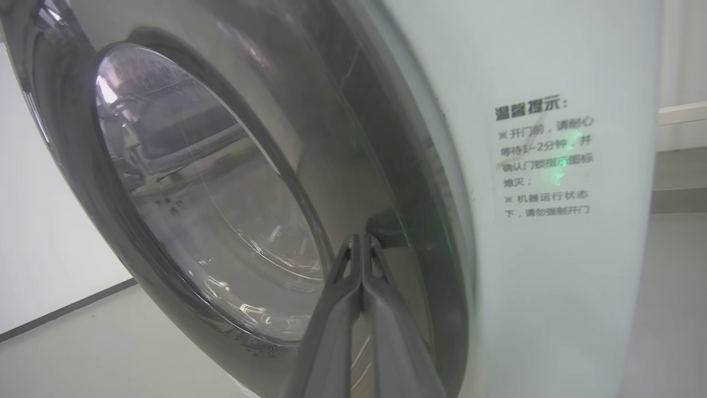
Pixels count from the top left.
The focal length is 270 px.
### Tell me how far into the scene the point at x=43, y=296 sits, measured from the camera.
About 987 mm.

